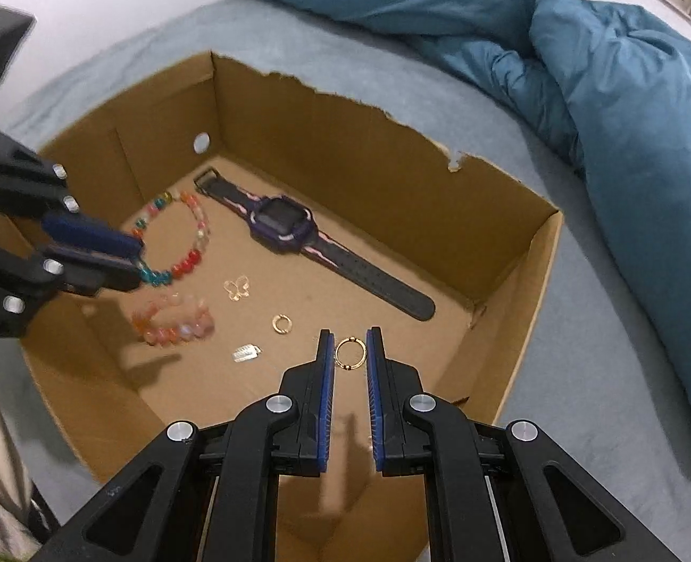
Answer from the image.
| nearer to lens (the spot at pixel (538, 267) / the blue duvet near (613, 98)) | The spot at pixel (538, 267). |
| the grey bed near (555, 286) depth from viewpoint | 26 centimetres. |
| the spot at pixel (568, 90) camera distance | 24 centimetres. |
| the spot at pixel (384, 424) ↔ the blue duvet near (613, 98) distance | 32 centimetres. |
